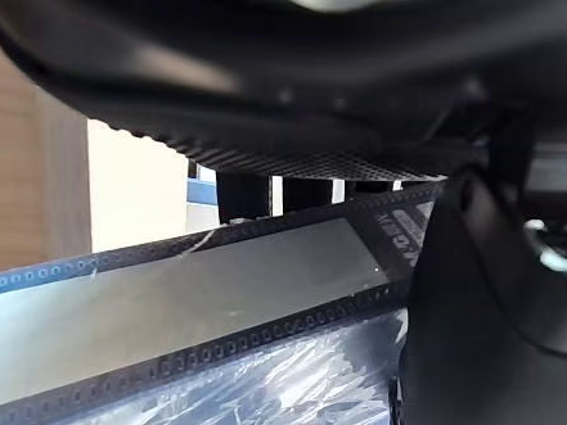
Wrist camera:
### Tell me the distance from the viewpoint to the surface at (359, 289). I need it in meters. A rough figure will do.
0.08 m

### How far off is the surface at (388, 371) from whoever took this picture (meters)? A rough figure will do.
0.08 m

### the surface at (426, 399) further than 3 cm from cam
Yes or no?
Yes

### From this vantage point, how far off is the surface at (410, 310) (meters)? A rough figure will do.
0.07 m

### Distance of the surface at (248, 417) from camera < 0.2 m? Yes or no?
Yes

